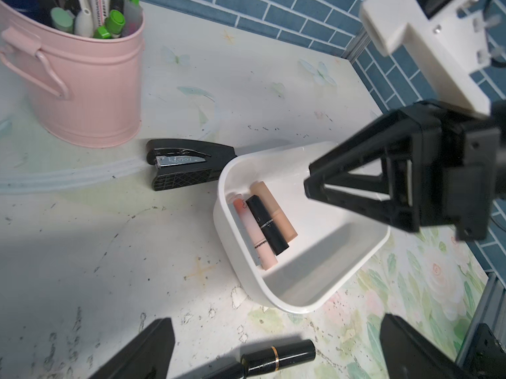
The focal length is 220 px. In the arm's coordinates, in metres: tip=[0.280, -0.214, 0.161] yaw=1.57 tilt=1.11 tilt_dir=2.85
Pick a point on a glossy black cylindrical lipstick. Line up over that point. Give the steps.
Glossy black cylindrical lipstick: pixel (275, 354)
Going straight down, the gripper lands at: (193, 334)
Offset right in the picture ≈ 0.080 m
Offset up in the picture ≈ -0.017 m
Picture right, in the arm's axes = (cos(yaw), sin(yaw)) = (cos(1.57), sin(1.57)) = (0.001, 1.000)
Picture up, in the arm's axes = (-sin(yaw), cos(yaw)) = (-1.000, 0.001)
Move = offset right × picture right + offset up × picture up = 0.080 × (0.001, 1.000) + (-0.017) × (-1.000, 0.001) = (0.017, 0.080) m
New position = tip + move = (0.280, -0.214) + (0.017, 0.080) = (0.297, -0.134) m
Length of the move = √(0.017² + 0.080²) = 0.082 m
Lined up already (within 0.02 m)? 0.082 ≥ 0.02, so no
